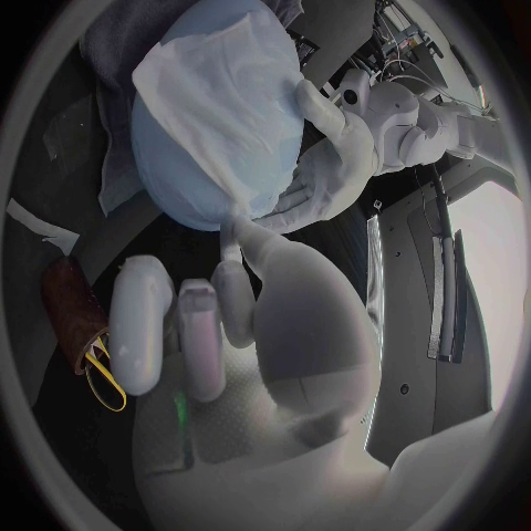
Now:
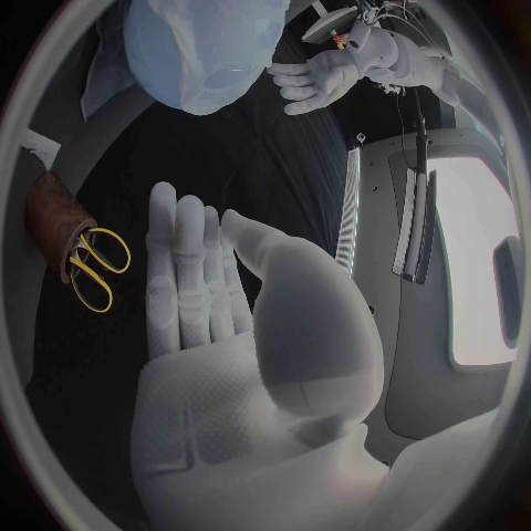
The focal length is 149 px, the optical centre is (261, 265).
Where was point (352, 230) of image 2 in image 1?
[379, 305]
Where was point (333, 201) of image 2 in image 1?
[357, 278]
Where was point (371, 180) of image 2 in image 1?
[393, 247]
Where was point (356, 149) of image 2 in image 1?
[374, 217]
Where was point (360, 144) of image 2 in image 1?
[377, 211]
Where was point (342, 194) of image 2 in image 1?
[365, 267]
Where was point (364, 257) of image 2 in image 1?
[393, 331]
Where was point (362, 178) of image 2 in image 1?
[384, 247]
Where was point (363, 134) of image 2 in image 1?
[379, 201]
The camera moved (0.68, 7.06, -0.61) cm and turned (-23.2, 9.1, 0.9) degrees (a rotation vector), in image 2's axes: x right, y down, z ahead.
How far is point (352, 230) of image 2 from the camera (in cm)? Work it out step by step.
In image 1: (379, 305)
Lens distortion: too large to triangulate
Depth by eye ≈ 156.2 cm
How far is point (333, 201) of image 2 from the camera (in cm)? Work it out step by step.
In image 1: (357, 278)
Lens distortion: too large to triangulate
Depth by eye ≈ 157.5 cm
